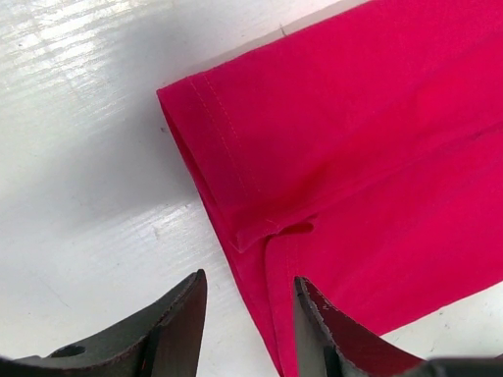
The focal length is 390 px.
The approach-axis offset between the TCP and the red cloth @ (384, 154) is 89mm.
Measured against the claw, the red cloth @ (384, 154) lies right.
